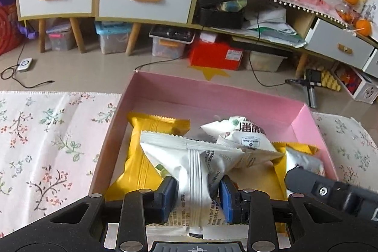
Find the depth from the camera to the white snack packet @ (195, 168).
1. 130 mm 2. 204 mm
1.
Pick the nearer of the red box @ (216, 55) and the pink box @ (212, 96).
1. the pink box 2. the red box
1.
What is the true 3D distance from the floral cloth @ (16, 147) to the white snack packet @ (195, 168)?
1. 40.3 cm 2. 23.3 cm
2.
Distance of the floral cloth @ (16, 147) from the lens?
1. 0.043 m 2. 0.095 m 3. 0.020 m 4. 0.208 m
4.
